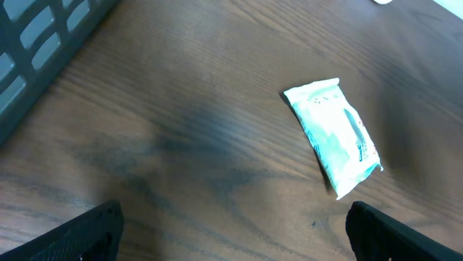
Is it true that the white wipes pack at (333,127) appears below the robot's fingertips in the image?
No.
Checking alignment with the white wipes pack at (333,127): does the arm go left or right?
Right.
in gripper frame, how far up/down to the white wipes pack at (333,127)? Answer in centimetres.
Down by 3.2 cm.
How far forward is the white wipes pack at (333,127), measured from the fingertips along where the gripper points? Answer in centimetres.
15.2 cm.
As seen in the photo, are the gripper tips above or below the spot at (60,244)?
Above.
